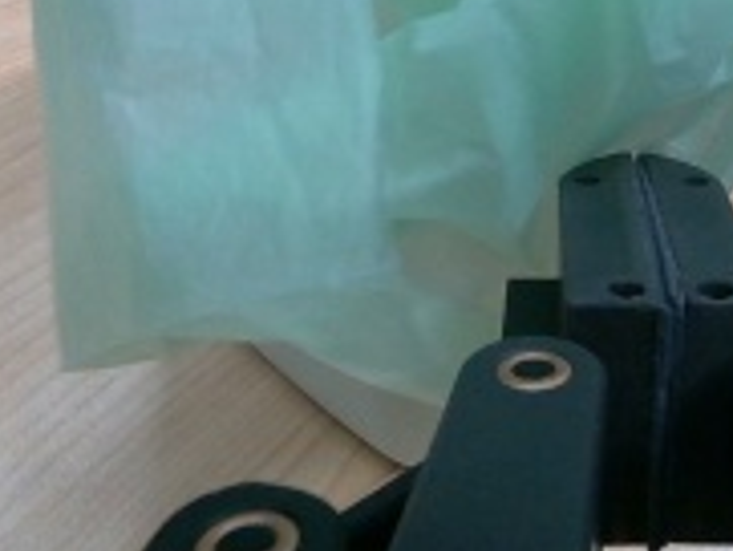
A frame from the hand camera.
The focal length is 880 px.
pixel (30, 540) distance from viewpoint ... 19.9 centimetres
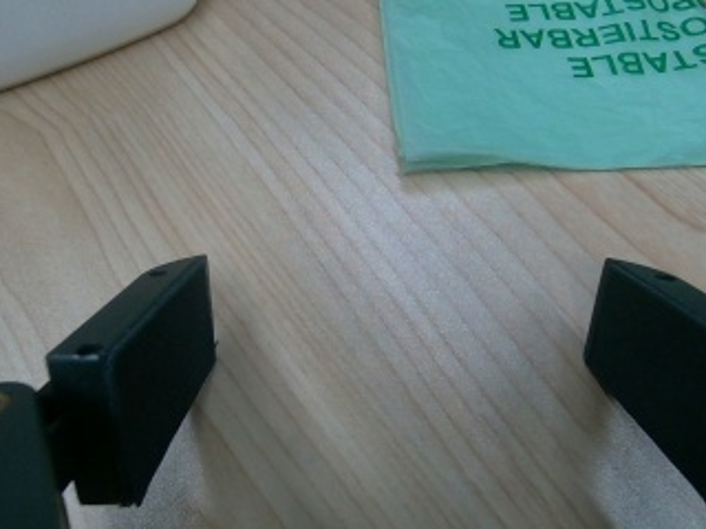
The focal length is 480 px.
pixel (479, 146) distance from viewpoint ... 12.6 centimetres
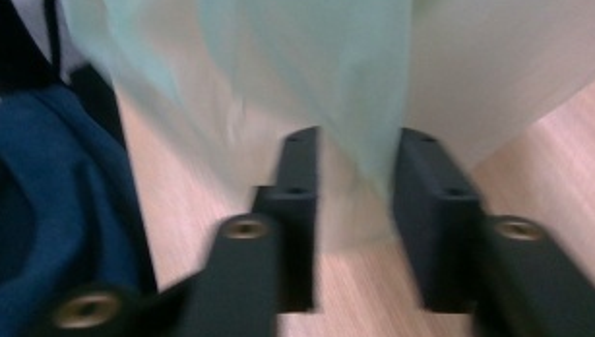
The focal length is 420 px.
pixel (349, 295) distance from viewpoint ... 17.3 centimetres
